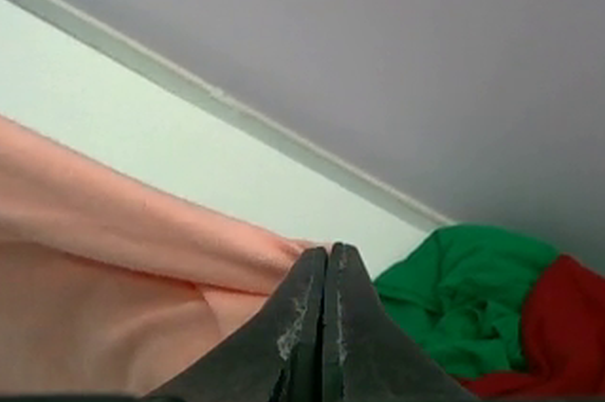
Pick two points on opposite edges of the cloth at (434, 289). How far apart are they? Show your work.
Physical span ≈ 13.3 cm
Edge pixels: (383, 274), (520, 314)
Span in the image = √((520 − 383)² + (314 − 274)²) = 143 px
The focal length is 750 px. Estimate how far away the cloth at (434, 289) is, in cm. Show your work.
Depth = focal length × physical span / span in the image = 750 × 13.3 / 143 = 69.8 cm
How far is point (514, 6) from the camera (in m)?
0.589
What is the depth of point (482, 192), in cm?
74.9
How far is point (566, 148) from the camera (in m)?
0.666
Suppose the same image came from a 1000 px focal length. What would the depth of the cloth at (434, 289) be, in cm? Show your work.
Depth = focal length × physical span / span in the image = 1000 × 13.3 / 143 = 93.0 cm
